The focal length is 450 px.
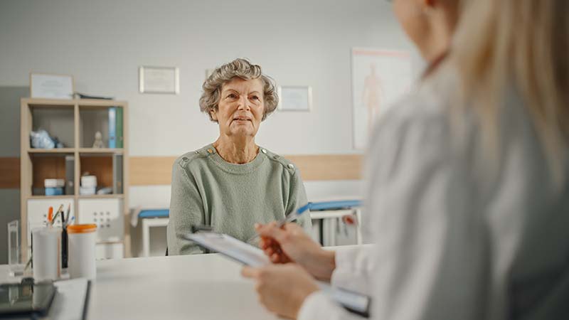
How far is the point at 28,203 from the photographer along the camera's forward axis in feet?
11.7

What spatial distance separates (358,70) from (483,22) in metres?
4.43

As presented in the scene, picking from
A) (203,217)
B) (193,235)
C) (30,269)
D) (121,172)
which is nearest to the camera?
(193,235)

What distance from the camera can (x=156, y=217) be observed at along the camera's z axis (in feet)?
12.6

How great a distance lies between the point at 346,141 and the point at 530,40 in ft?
14.1

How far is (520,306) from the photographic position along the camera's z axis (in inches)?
20.2

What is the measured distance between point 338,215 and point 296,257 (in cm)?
295

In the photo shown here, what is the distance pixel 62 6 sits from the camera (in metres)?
4.02

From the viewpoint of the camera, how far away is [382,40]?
195 inches

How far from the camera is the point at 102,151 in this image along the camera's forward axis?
3.71 metres

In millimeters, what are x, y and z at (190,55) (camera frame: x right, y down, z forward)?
(-899, -1008, 4285)

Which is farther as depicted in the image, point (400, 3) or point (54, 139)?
point (54, 139)

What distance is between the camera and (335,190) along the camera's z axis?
472 cm

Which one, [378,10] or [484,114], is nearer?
[484,114]

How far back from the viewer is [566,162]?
487 millimetres

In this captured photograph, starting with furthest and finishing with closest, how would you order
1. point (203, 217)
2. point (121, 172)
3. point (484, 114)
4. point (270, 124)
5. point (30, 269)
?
1. point (270, 124)
2. point (121, 172)
3. point (203, 217)
4. point (30, 269)
5. point (484, 114)

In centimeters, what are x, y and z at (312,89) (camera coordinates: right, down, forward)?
(29, -74, 464)

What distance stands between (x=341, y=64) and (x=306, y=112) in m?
0.66

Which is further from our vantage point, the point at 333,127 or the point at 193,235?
the point at 333,127

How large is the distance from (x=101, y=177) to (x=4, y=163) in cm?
82

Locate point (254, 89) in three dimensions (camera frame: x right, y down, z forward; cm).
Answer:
(-15, -34, 219)

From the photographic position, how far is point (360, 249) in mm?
1091

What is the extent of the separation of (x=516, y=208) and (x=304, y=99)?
4.20 metres
